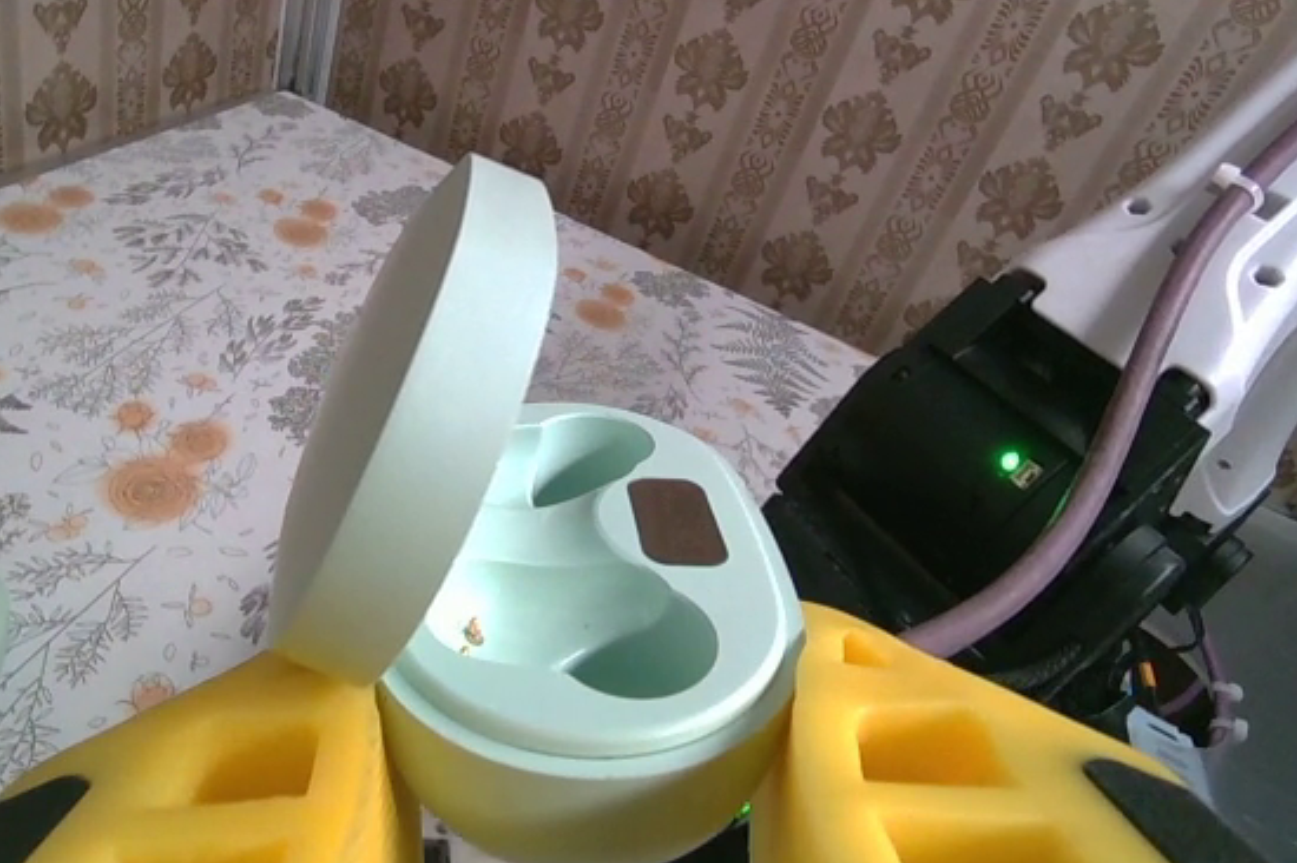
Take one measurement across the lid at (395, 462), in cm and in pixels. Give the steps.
Actual span ~ 4.4 cm
Endpoints: (312, 666), (514, 172)
Apparent span = sqrt((514 - 312)**2 + (666 - 172)**2) = 534 px
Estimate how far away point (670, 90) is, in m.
0.833
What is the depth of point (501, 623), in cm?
8.2
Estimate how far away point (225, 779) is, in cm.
6.9
